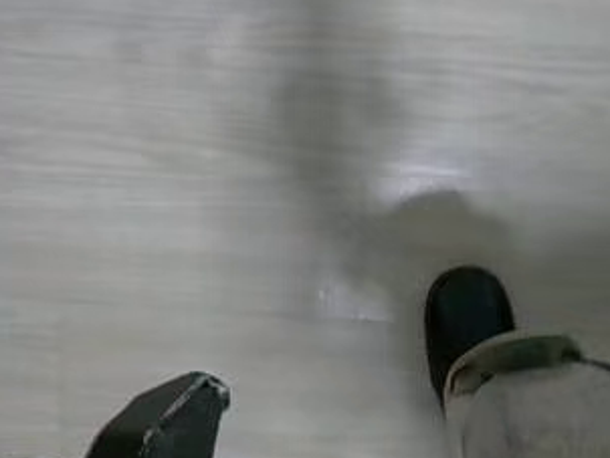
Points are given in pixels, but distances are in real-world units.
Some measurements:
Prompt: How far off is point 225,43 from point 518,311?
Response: 0.313 m.

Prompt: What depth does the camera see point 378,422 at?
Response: 0.672 m.

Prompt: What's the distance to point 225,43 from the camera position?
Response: 0.655 m.

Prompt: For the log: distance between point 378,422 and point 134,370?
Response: 0.205 m.

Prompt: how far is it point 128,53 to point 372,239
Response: 0.238 m.

